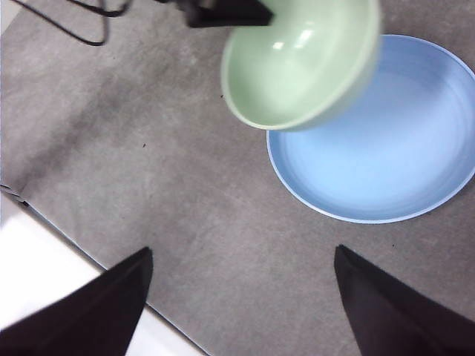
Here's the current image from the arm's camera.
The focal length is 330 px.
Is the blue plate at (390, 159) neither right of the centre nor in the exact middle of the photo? No
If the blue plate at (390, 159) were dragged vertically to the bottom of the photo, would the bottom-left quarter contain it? No
